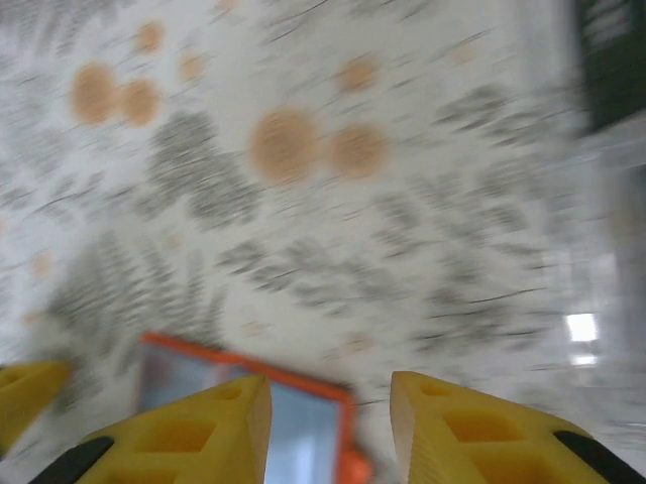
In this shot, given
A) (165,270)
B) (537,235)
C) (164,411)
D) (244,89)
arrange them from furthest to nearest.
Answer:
1. (165,270)
2. (244,89)
3. (537,235)
4. (164,411)

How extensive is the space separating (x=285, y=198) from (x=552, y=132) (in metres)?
0.130

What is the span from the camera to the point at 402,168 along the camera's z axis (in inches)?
7.54

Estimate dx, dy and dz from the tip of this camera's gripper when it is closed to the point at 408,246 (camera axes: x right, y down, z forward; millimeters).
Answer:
(39, -33, 100)

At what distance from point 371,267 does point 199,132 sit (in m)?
0.129

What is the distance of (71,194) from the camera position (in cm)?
27.2

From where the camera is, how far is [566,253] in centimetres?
16.9

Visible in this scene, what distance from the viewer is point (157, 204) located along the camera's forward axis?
246 mm

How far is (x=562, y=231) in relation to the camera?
16.9cm

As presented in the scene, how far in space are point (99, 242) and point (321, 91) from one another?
0.595 feet

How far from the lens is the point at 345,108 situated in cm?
20.0

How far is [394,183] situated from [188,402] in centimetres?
14.5

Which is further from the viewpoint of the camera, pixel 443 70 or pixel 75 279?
pixel 75 279

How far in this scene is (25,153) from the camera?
0.940 feet

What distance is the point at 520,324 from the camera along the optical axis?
0.177 metres

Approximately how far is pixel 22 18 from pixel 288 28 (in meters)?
0.213

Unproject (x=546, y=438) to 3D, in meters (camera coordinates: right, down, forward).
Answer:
(0.034, 0.031, 0.061)

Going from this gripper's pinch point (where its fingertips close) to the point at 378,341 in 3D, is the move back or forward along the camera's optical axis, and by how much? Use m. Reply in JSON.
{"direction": "forward", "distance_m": 0.108}

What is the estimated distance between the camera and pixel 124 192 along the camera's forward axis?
255mm

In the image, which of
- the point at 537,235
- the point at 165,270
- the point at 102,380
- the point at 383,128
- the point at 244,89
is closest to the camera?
the point at 537,235

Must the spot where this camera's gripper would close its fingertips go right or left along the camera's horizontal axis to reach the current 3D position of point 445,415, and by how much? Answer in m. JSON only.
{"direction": "right", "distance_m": 0.020}

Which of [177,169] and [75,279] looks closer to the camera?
[177,169]

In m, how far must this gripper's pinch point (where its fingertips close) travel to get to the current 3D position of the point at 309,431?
0.131

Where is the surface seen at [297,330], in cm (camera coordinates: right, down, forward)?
(-1.6, 4.9, 21.7)

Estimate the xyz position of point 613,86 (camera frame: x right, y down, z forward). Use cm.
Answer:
(11.1, -6.0, 15.1)

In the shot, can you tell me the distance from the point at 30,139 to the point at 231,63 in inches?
6.89

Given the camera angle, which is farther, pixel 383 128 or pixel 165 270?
pixel 165 270
